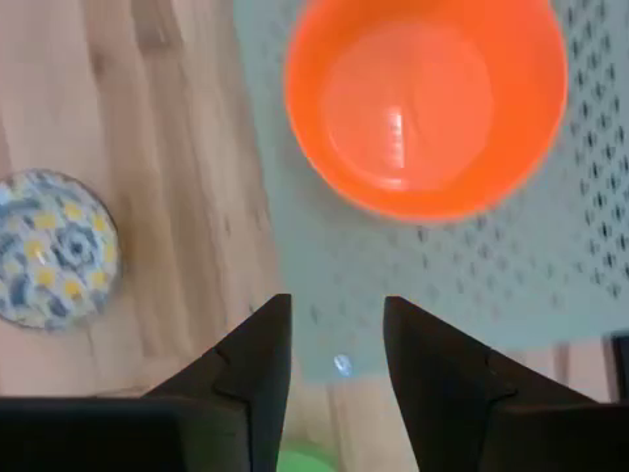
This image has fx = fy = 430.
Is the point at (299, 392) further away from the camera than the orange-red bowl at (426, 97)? yes
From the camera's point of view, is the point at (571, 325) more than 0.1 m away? yes
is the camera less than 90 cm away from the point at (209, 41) yes
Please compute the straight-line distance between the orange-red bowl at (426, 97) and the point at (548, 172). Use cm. roughly 7.7 cm
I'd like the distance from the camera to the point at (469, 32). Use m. roughly 0.219 m
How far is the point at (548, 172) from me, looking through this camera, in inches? roughly 9.1 in
